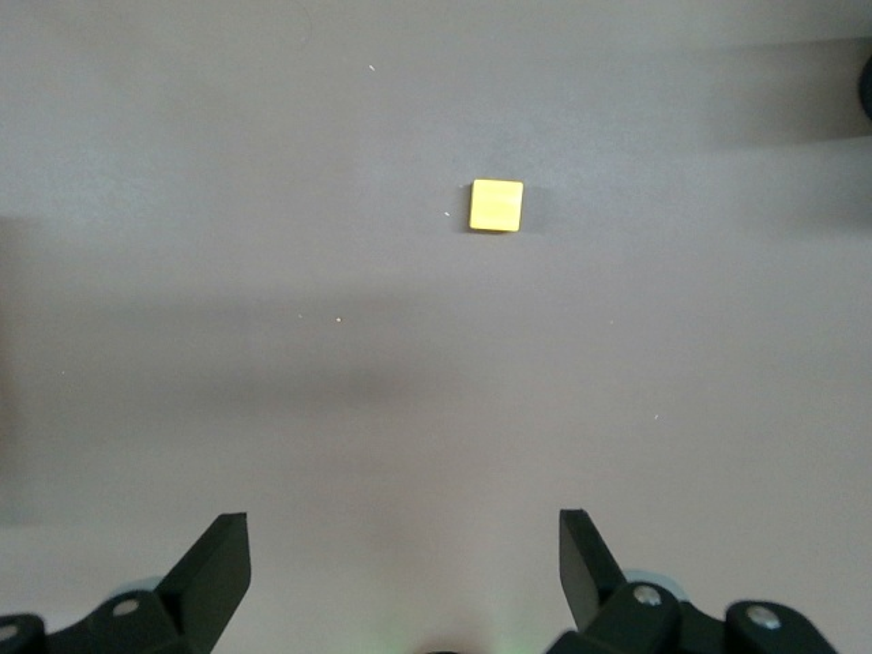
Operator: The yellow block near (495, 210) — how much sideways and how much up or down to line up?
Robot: Go 0.072 metres right and 0.136 metres up.
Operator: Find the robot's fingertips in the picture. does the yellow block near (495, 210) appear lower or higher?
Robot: The yellow block near (495, 210) is higher in the picture.
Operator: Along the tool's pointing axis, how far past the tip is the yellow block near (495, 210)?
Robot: Something like 0.393 metres.
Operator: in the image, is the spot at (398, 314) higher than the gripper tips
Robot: Yes.
